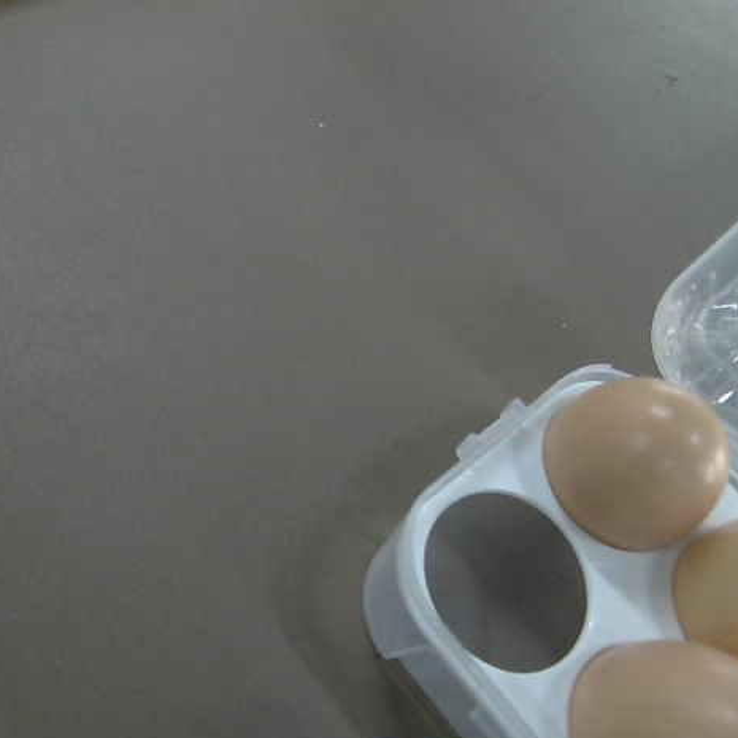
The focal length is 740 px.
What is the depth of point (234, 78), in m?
0.276
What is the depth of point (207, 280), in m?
0.226
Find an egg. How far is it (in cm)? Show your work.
Pixel: (635, 461)
Edges: (565, 512), (713, 413)
Size in the image = √((713 - 565)² + (512 - 413)²) = 178 px
Real size ≈ 4.1 cm
Distance from the camera = focal length × real size / size in the image = 740 × 4.1 / 178 = 17.0 cm
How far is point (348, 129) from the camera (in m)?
0.280
